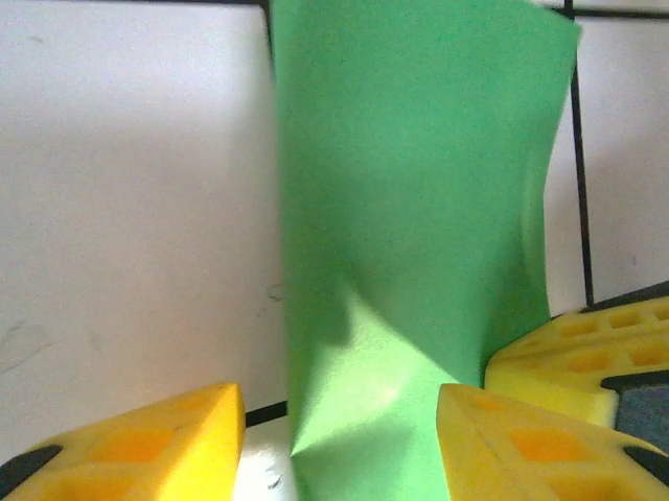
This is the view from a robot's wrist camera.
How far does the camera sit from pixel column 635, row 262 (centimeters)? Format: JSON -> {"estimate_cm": 15}
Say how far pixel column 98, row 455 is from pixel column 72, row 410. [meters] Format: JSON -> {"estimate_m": 0.03}
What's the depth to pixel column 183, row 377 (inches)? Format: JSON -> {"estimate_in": 4}
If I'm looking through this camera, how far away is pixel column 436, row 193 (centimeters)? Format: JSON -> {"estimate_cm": 12}
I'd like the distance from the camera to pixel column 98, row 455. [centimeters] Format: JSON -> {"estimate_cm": 6}
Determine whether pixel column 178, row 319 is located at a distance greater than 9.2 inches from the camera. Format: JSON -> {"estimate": false}
